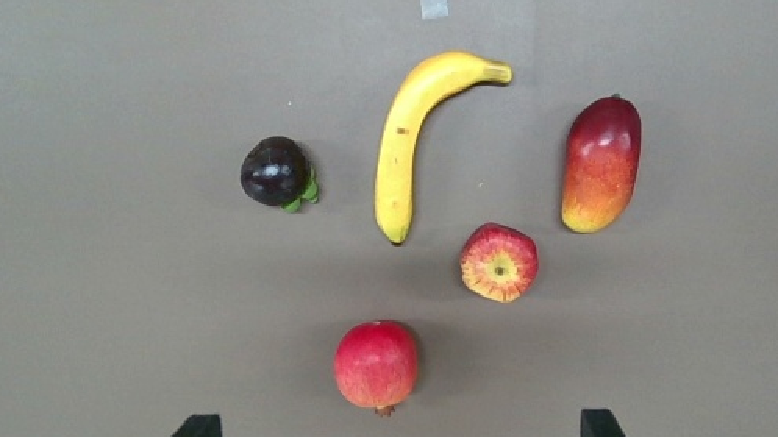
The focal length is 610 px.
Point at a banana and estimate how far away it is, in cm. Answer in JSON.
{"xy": [444, 74], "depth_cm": 52.6}
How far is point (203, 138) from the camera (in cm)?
57.0
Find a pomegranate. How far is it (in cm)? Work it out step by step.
Pixel: (378, 355)
Opposite edges: (375, 320), (375, 412)
Size in pixels = 412 - 320 = 92 px
Real size ≈ 8.1 cm
Distance = focal length * real size / size in pixels = 610 * 8.1 / 92 = 53.7 cm
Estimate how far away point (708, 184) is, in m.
0.559
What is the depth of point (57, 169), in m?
0.579
